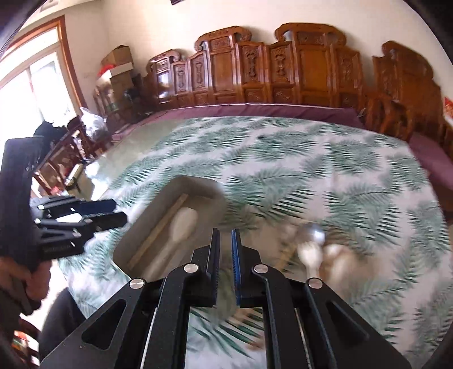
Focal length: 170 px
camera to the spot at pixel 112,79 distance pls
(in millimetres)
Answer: About 1286 millimetres
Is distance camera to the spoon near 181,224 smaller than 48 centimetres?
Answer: Yes
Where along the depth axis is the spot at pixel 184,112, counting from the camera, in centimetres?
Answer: About 129.2 centimetres
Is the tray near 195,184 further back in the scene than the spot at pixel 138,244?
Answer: Yes
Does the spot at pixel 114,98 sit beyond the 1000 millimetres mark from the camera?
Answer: Yes
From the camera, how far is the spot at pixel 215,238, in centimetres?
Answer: About 10.9 centimetres
